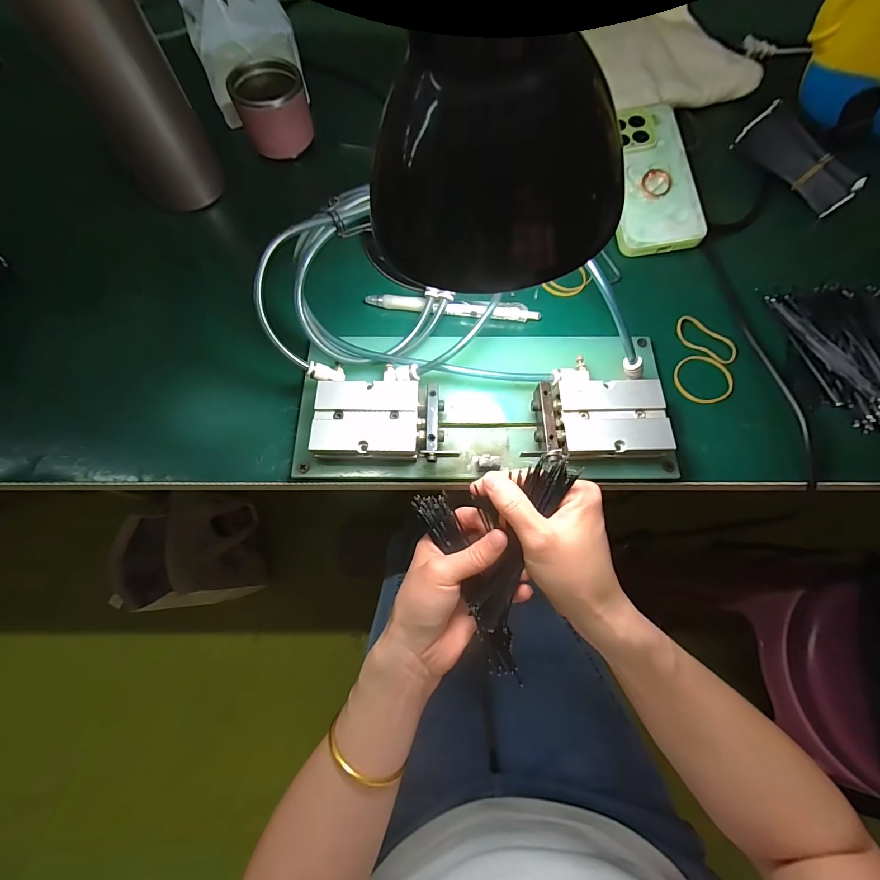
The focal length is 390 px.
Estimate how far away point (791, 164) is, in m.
0.368
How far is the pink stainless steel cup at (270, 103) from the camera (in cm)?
37.9
